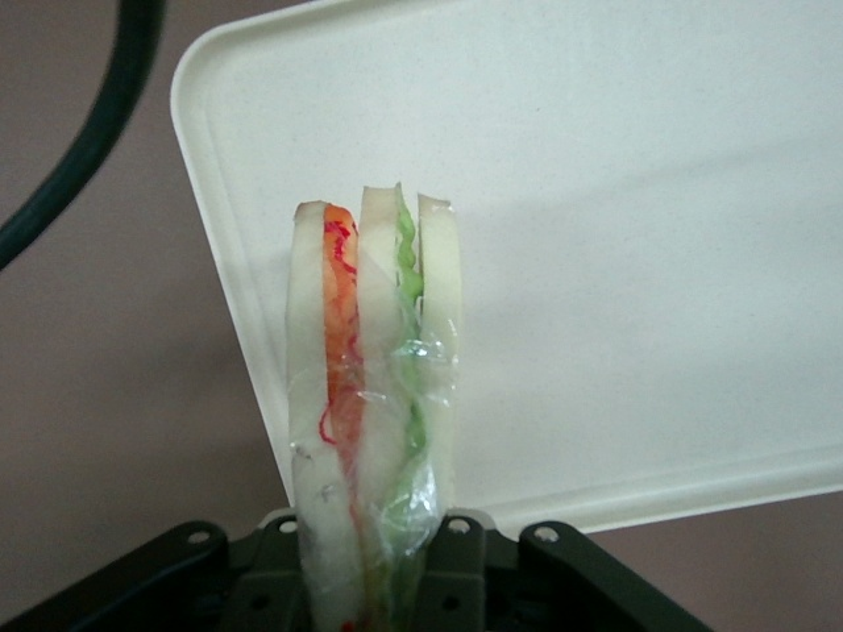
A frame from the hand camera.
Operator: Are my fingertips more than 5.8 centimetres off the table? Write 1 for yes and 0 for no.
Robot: 1
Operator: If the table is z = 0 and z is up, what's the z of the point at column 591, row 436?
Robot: 0.0 centimetres
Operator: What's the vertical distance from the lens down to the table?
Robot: 24.6 centimetres
